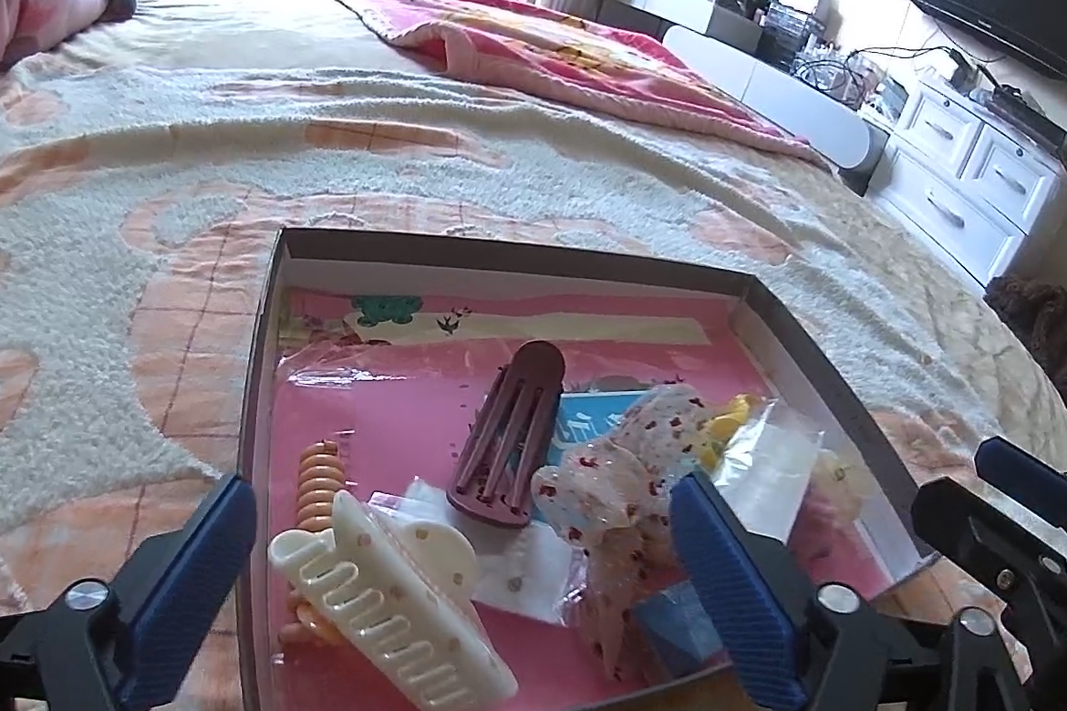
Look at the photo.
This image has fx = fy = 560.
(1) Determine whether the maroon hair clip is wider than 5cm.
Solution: Nope.
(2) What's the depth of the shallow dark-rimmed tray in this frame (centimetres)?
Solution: 30.5cm.
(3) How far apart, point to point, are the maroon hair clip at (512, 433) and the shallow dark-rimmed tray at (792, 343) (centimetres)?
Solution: 20.8cm.
